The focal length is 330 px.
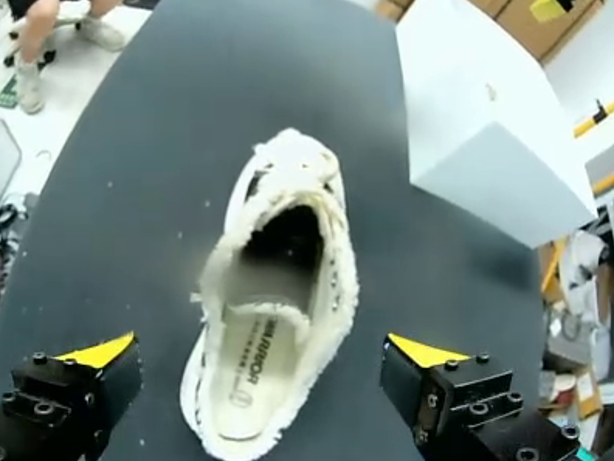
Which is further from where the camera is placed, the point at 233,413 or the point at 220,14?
the point at 220,14

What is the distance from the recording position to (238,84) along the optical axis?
1.101 ft

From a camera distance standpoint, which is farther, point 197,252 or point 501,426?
point 197,252

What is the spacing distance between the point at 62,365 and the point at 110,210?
0.206m

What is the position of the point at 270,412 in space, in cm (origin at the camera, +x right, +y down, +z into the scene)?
(-2.3, 13.2, 21.2)

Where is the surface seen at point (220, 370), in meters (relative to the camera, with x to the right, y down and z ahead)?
(-0.060, 0.102, 0.217)

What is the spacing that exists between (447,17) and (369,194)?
0.295m

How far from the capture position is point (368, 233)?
1.091 feet

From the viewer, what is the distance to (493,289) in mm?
390

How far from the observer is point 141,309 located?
0.223 m

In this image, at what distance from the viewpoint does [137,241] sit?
23.9 centimetres

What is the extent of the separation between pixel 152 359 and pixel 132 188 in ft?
0.470

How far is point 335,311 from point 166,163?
0.195m

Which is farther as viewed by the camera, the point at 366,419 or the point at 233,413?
the point at 366,419

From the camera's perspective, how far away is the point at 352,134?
0.374 meters

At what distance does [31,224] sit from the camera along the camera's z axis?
20.3 cm

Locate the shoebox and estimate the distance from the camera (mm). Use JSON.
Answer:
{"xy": [487, 123], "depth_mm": 272}

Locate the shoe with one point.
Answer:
[273, 309]

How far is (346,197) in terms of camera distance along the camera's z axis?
1.105 feet
